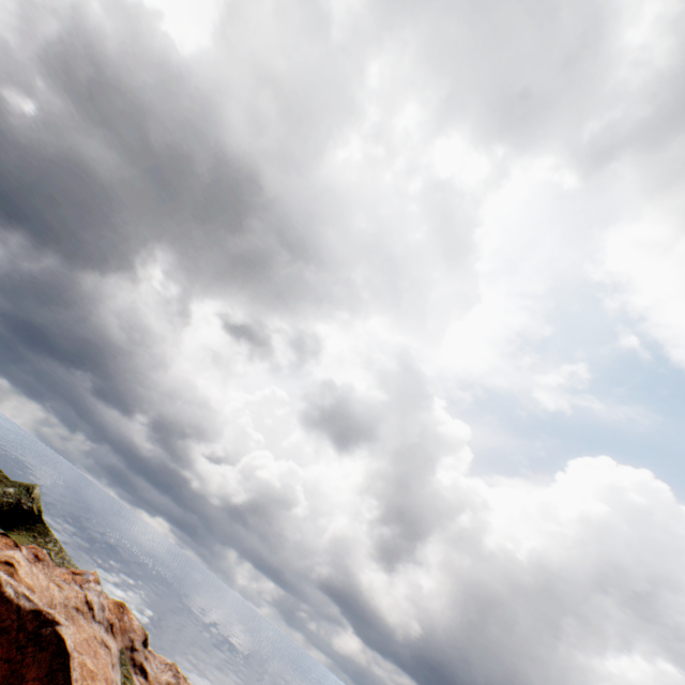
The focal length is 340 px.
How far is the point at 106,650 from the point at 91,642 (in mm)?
2070

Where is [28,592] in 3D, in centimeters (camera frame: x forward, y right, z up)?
(2388, -2190, -1742)

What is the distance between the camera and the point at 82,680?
23.8m

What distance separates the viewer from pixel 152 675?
36.4 meters

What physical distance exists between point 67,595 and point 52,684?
33.8 ft

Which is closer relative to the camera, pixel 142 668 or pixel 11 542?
pixel 11 542

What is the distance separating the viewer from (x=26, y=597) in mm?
23312

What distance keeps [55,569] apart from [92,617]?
18.0 feet

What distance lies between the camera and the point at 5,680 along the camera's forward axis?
20.5 m

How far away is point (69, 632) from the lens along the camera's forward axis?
905 inches

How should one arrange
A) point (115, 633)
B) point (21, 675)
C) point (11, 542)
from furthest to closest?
point (115, 633)
point (11, 542)
point (21, 675)

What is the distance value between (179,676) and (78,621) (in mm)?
18149

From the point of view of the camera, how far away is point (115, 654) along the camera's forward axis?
3228cm

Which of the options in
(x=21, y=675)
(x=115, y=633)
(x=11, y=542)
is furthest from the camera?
(x=115, y=633)

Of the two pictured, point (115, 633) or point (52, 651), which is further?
point (115, 633)

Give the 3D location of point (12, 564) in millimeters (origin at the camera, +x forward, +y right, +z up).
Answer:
(25047, -24147, -16241)

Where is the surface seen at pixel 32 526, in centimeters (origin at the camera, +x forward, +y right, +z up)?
(3903, -3531, -2092)

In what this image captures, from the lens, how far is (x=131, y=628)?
1432 inches

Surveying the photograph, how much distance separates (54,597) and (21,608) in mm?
6610

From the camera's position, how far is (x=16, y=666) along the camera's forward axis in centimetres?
2100

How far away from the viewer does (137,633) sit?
3678 cm

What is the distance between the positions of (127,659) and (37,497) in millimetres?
21743

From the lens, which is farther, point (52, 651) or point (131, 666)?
point (131, 666)
